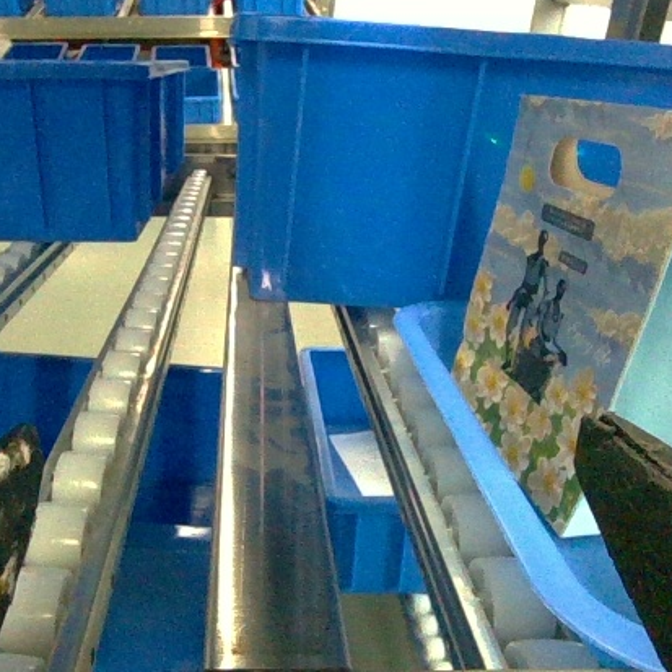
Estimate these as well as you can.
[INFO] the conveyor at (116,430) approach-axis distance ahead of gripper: 0.179 metres.
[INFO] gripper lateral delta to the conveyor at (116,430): Left 0.081 metres.
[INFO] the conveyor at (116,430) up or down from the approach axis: Down.
